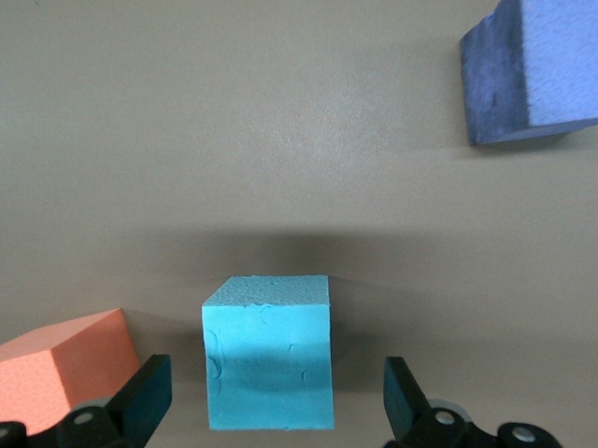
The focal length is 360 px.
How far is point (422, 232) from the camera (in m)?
0.213
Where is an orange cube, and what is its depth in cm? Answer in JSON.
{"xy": [65, 364], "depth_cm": 17.1}
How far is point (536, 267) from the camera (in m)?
0.213
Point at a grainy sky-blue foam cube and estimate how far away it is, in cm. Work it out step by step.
Pixel: (266, 324)
Opposite edges: (206, 355), (330, 351)
Span in pixels = √((330 - 206)² + (355 - 351)²) = 124 px
Actual span ≈ 5.6 cm
Distance = focal length · actual span / span in pixels = 360 · 5.6 / 124 = 16.3 cm
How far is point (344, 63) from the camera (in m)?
0.205
